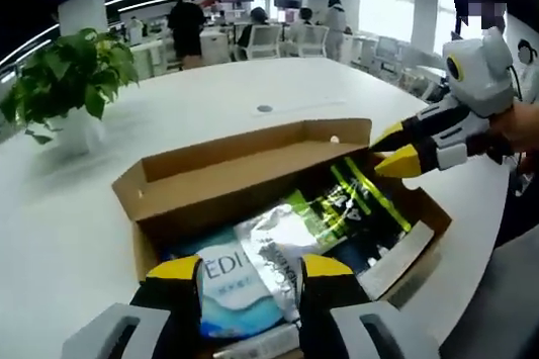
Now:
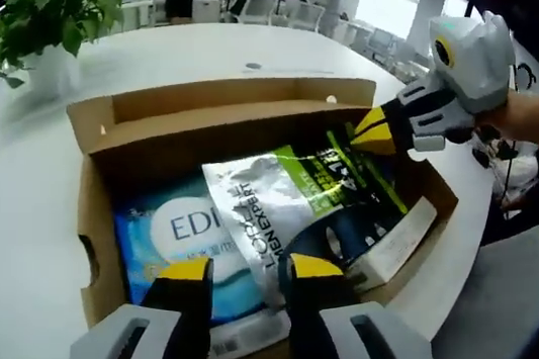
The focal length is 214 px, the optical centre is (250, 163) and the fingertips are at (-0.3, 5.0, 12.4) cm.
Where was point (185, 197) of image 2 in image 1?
[215, 245]
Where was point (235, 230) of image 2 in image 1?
[261, 269]
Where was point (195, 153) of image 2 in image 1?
[222, 208]
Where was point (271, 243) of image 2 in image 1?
[288, 274]
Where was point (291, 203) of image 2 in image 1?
[303, 243]
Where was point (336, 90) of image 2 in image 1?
[337, 130]
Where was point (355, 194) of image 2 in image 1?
[359, 223]
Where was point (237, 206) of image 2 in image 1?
[261, 251]
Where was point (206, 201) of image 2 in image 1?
[231, 247]
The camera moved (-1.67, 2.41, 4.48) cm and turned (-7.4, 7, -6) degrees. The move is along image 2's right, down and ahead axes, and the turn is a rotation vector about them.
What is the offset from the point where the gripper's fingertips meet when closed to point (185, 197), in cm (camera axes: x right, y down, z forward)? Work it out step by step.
In image 1: (215, 245)
Lens distortion: too large to triangulate
Estimated depth ≈ 16.4 cm
Right of the camera ≈ -5.2 cm
Down from the camera ≈ 2.7 cm
From the fingertips = (right, down, depth) − fingertips = (-5.2, 2.7, 16.4) − (-0.3, 5.0, 12.4) = (-4.9, -2.3, 4.0) cm
Between the fingers? no
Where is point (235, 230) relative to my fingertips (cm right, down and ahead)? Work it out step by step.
In image 1: (261, 269)
Lens distortion: small
Without the rotation = (261, 269) rotated by (7.4, -7, 6) degrees = (226, 236)
Parallax in x = 226 − 235 = -9 px, too small to triangulate
Estimated depth ≈ 14.5 cm
Right of the camera ≈ -1.1 cm
Down from the camera ≈ 4.7 cm
From the fingertips = (right, down, depth) − fingertips = (-1.1, 4.7, 14.5) − (-0.3, 5.0, 12.4) = (-0.8, -0.3, 2.1) cm
Between the fingers? no
